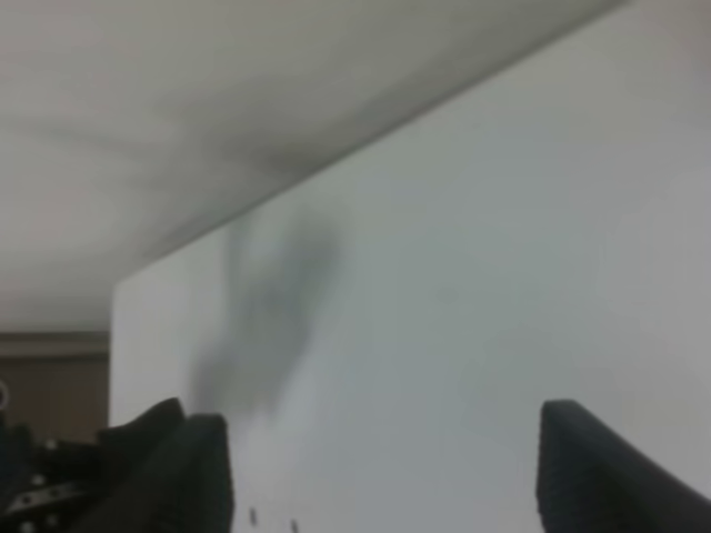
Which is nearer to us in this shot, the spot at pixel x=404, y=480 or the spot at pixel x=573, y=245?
The spot at pixel x=573, y=245.

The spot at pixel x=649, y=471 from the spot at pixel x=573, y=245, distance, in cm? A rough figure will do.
15 cm.

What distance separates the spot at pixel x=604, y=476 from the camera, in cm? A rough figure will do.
9 cm.

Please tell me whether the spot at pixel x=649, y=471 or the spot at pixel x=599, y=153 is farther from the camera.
The spot at pixel x=599, y=153.

